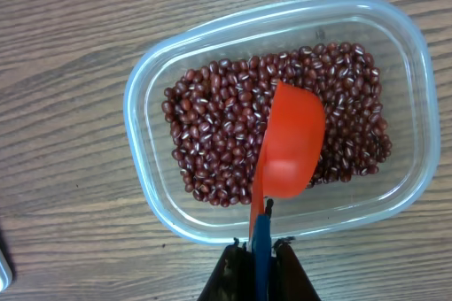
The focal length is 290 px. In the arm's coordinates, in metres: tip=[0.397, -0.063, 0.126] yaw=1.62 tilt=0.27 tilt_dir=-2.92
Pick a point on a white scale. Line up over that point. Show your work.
White scale: at (1, 276)
Where the gripper would land: (276, 171)
Offset right in the image ≈ -0.233 m
Offset up in the image ≈ -0.094 m
Image right, in the arm's axes = (cos(yaw), sin(yaw)) = (cos(1.62), sin(1.62)) = (-0.049, 0.999)
Image up, in the arm's axes = (-sin(yaw), cos(yaw)) = (-0.999, -0.049)
Move = offset right × image right + offset up × image up = -0.233 × (-0.049, 0.999) + (-0.094) × (-0.999, -0.049) = (0.105, -0.228) m
Goal = tip + move = (0.397, -0.063) + (0.105, -0.228) = (0.502, -0.291) m
Distance to move = √(0.105² + (-0.228)²) = 0.251 m
Lined up before the move (within 0.02 m)? 0.251 ≥ 0.02, so no
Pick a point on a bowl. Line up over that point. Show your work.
Bowl: at (363, 17)
Where the gripper would land: (276, 171)
Offset right in the image ≈ 0.046 m
Offset up in the image ≈ 0.095 m
Image right, in the arm's axes = (cos(yaw), sin(yaw)) = (cos(1.62), sin(1.62)) = (-0.049, 0.999)
Image up, in the arm's axes = (-sin(yaw), cos(yaw)) = (-0.999, -0.049)
Move = offset right × image right + offset up × image up = 0.046 × (-0.049, 0.999) + 0.095 × (-0.999, -0.049) = (-0.097, 0.041) m
Goal = tip + move = (0.397, -0.063) + (-0.097, 0.041) = (0.300, -0.022) m
Distance to move = √((-0.097)² + 0.041²) = 0.105 m
Lined up before the move (within 0.02 m)? 0.105 ≥ 0.02, so no
